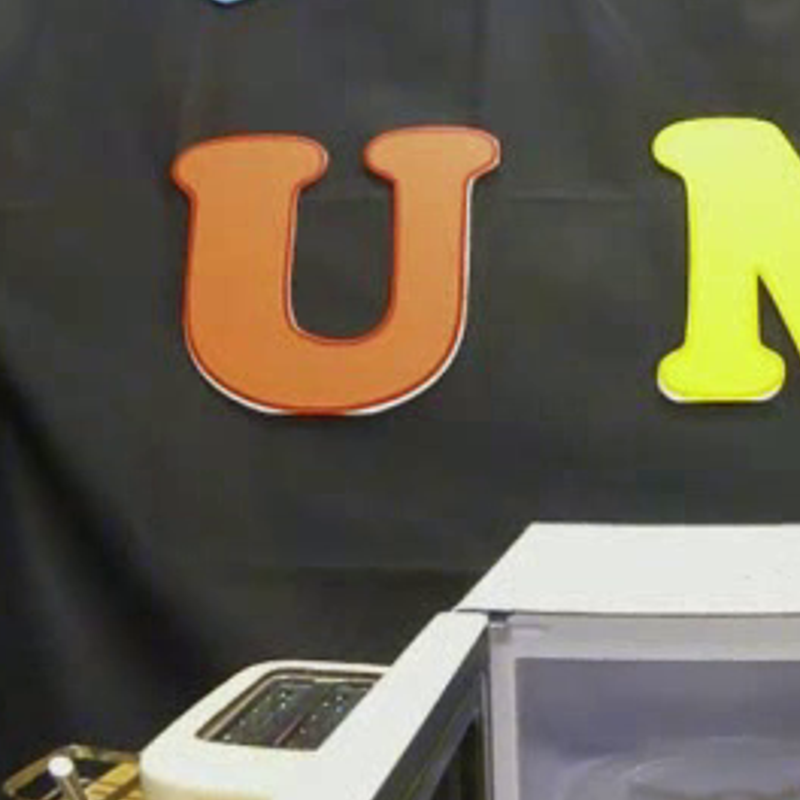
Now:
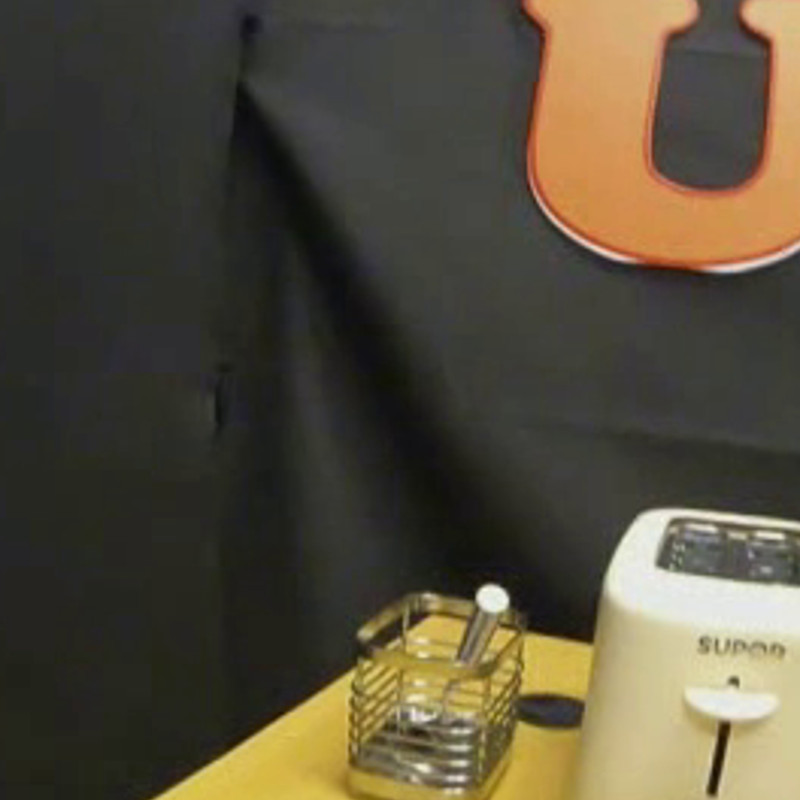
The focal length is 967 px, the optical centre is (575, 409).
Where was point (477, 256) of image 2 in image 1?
[151, 419]
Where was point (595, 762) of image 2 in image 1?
out of view
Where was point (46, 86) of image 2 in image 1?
out of view
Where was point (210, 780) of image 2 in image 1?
out of view
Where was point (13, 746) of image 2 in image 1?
out of view
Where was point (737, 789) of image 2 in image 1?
out of view
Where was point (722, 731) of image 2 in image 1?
out of view
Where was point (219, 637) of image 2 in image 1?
out of view
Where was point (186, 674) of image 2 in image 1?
out of view
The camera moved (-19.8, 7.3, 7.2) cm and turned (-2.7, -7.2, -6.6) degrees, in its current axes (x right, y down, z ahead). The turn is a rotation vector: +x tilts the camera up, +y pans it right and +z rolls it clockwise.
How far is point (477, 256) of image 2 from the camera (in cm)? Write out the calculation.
In image 1: (151, 419)
Lens distortion: too large to triangulate
Depth ≈ 79.0 cm
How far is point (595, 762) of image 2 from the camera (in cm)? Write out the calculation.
In image 1: out of view, so can't triangulate
Depth ≈ 37.7 cm
